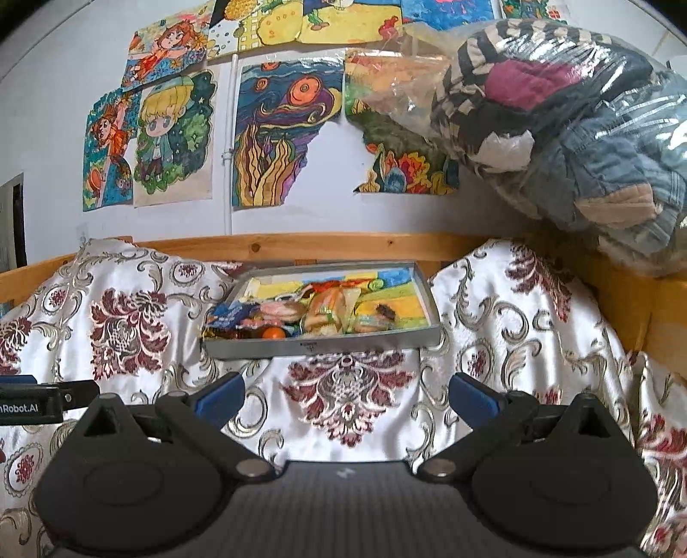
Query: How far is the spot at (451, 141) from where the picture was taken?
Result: About 17.5 inches
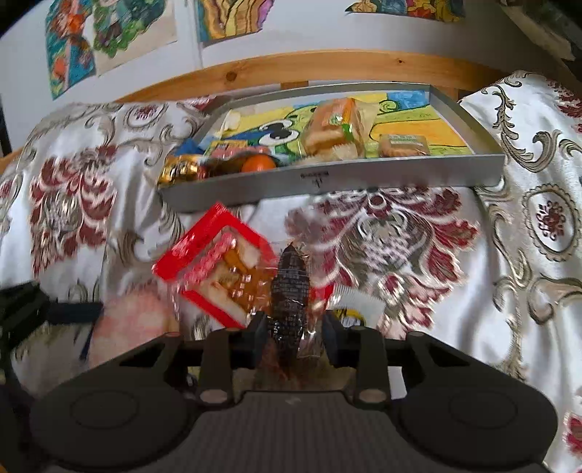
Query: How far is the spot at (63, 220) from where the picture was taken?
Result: About 8.9 inches
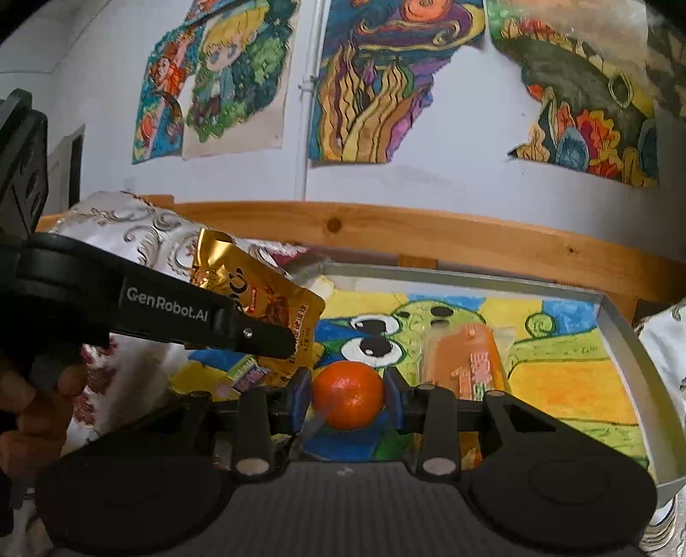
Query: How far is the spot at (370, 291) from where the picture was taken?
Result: About 14.8 inches
